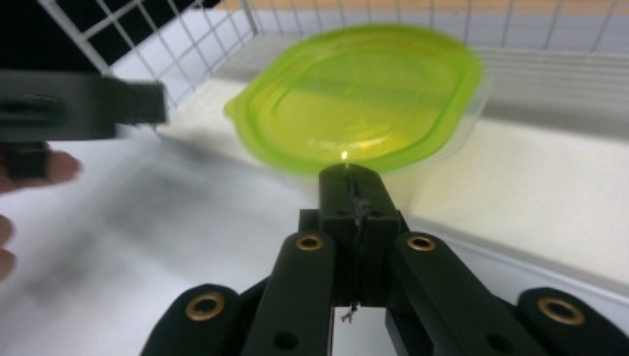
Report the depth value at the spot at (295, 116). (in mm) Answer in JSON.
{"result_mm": 167}

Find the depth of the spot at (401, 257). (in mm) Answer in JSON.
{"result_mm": 70}

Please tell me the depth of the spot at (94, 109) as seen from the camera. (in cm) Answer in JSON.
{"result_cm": 11.5}

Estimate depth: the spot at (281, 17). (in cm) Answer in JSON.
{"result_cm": 36.0}

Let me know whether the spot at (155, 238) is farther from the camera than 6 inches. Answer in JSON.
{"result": true}

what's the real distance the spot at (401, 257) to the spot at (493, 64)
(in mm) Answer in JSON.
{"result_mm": 206}

